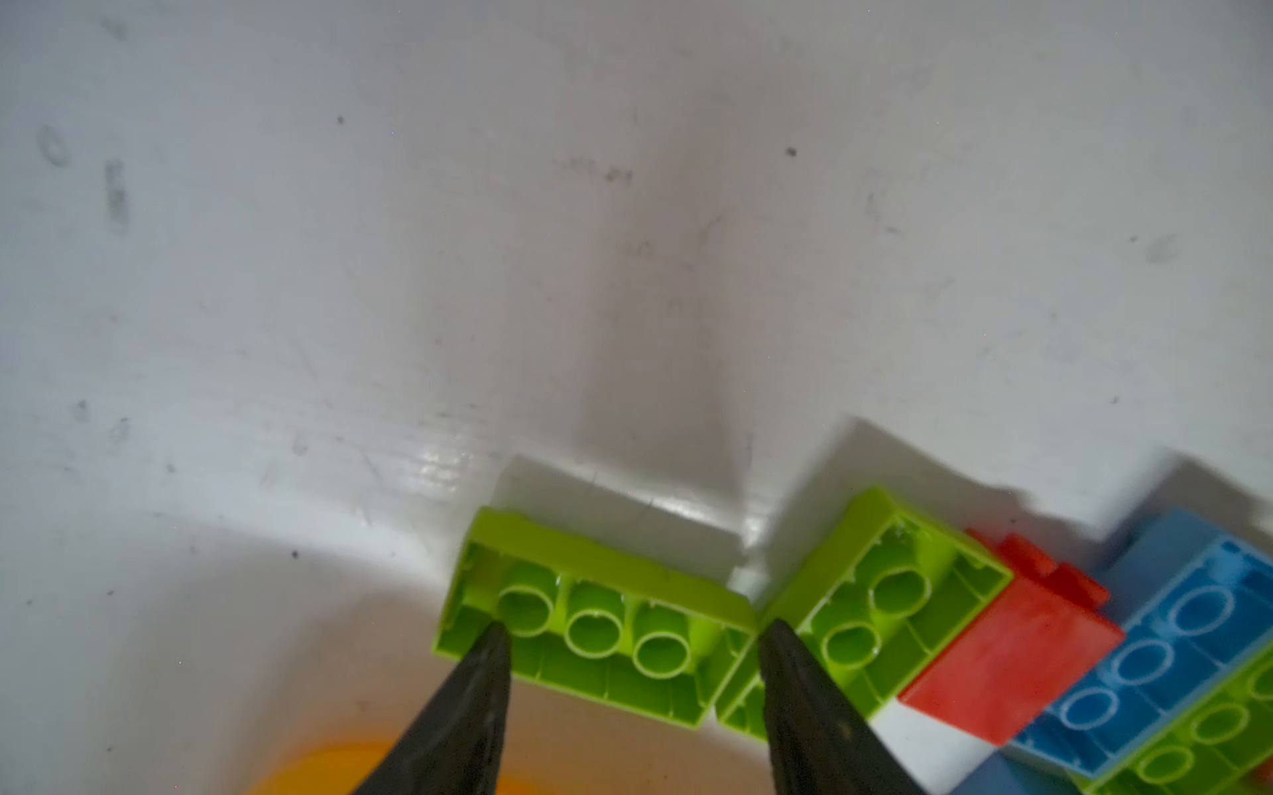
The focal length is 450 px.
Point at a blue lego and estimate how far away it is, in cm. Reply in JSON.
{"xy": [1155, 677], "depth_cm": 10.5}
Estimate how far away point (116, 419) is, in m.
0.093
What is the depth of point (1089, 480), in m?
0.100
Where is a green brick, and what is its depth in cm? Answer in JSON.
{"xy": [634, 636], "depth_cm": 10.0}
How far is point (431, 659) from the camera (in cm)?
11.5
